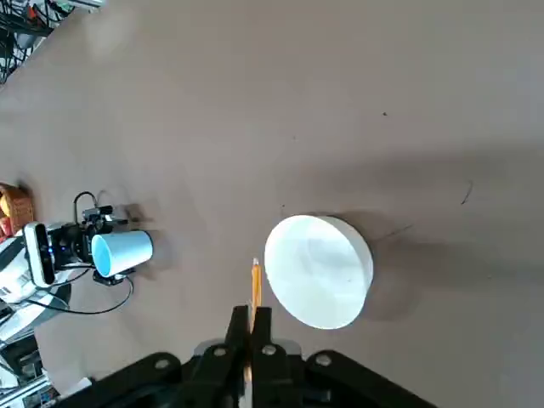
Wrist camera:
(1) Checking: how far is the plate at pixel (319, 270) from my camera right now (millimetres)? Leave out the unit.
Solution: 371
(2) Guess how far the point at (278, 287) is from the lens. I need it in millimetres. Leave out the unit.
Solution: 368
(3) Distance of the point at (13, 215) from the lens (millimetres)? Leave out the unit.
Solution: 972
(4) quick check: the point at (219, 384) or the point at (308, 70) closer to cam?
Solution: point at (219, 384)
(5) I want to know how far the point at (223, 54) is from the camera. I need it in millimetres. Leave out the unit.
Solution: 405
(6) Say the depth of the point at (453, 187). I need it in millimetres. Leave out the unit.
Solution: 274
(7) What's the depth of the point at (310, 295) in this frame (millimetres)? Leave out the unit.
Solution: 366
